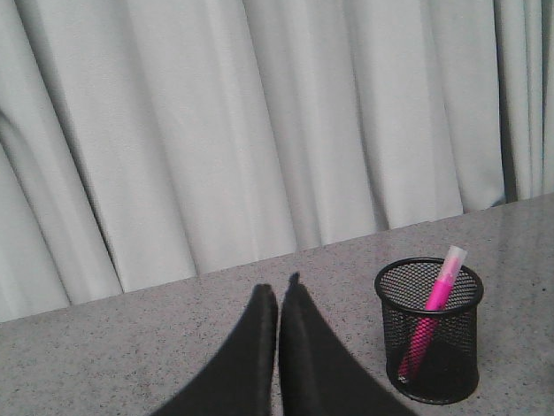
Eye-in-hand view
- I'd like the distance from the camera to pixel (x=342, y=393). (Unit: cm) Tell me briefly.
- Seen from the camera, pixel (x=342, y=393) lies at a depth of 6.8 cm.
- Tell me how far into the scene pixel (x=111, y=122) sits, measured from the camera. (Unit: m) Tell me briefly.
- The camera sees pixel (x=111, y=122) at a depth of 0.554 m.
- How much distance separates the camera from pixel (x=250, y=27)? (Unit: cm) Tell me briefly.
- Looking through the camera, pixel (x=250, y=27) is about 59.2 cm away.
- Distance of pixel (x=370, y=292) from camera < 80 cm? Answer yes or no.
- Yes
